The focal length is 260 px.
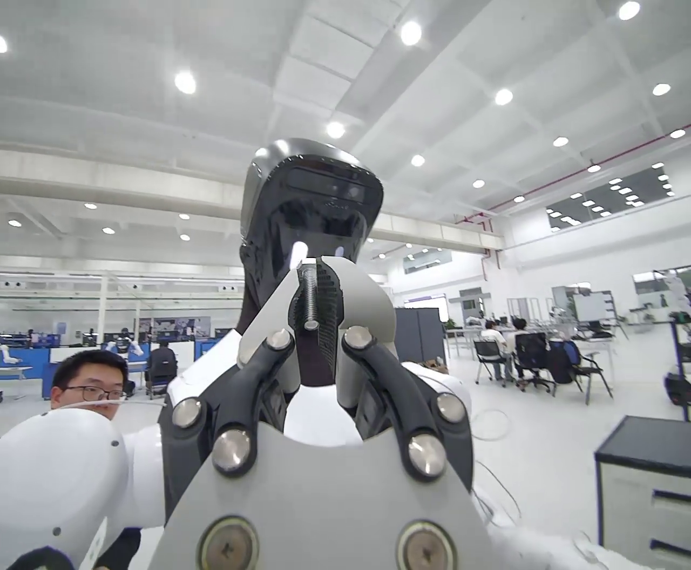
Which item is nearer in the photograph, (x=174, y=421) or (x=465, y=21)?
(x=174, y=421)

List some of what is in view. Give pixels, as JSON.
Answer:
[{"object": "small threaded bolt", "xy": [309, 294]}]

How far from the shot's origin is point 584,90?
346.3 cm

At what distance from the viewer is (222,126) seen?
3899mm

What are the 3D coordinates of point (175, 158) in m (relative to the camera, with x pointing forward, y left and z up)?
(4.389, 2.704, 2.036)

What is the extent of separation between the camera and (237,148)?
14.067ft

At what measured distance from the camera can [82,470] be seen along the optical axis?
21.1 centimetres

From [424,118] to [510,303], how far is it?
509.3 cm

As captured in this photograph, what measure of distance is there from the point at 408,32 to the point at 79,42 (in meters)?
3.796

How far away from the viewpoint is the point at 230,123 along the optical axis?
12.658ft

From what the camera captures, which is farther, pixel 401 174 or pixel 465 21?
pixel 401 174

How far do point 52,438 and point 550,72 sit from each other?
5414 mm

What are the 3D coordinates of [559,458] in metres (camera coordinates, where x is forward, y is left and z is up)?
(2.009, -1.942, -1.546)

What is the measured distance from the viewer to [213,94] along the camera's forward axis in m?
3.432

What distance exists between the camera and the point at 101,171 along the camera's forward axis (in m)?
4.046

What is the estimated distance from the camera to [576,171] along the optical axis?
525.7cm

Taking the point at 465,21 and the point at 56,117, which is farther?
the point at 56,117

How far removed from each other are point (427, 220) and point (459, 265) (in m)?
1.530
